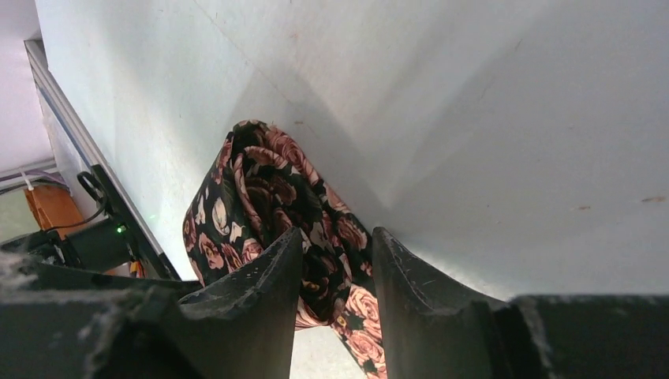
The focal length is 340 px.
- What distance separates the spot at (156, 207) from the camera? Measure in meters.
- roughly 0.353 m
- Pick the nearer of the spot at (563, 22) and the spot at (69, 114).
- the spot at (563, 22)
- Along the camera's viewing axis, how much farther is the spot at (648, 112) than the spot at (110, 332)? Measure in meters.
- roughly 0.048 m
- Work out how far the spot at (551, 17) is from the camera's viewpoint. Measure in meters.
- roughly 0.085 m
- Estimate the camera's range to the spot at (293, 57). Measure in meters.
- roughly 0.148 m
